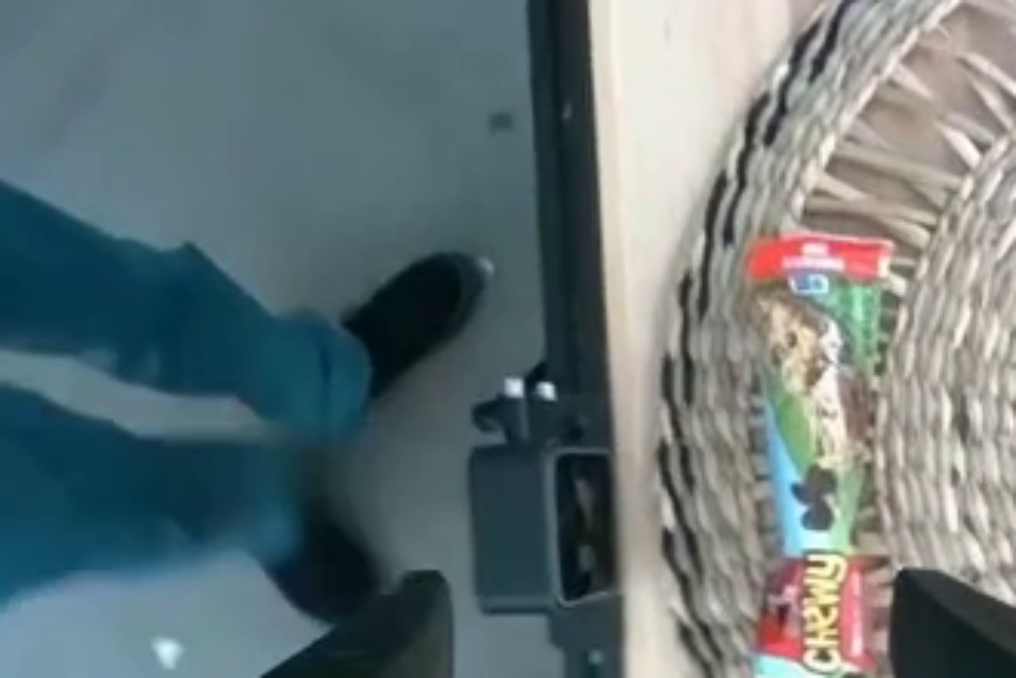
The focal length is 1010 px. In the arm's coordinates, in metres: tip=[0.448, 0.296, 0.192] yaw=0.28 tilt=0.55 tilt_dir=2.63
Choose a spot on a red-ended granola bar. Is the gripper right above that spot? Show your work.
Red-ended granola bar: pixel (820, 479)
Spot straight below the gripper: (901, 535)
Offset right in the picture ≈ -0.018 m
Offset up in the picture ≈ 0.016 m
Picture right, in the arm's axes = (cos(yaw), sin(yaw)) = (cos(0.28), sin(0.28)) = (0.961, 0.276)
Picture up, in the arm's axes = (-sin(yaw), cos(yaw)) = (-0.276, 0.961)
Move = offset right * picture right + offset up * picture up = -0.018 * (0.961, 0.276) + 0.016 * (-0.276, 0.961) = (-0.022, 0.010) m
Target = tip + move = (0.448, 0.296) + (-0.022, 0.010) = (0.426, 0.306) m
Length of the move = sqrt((-0.022)^2 + 0.010^2) = 0.024 m
Lined up (within 0.02 m)? 0.024 >= 0.02, so no
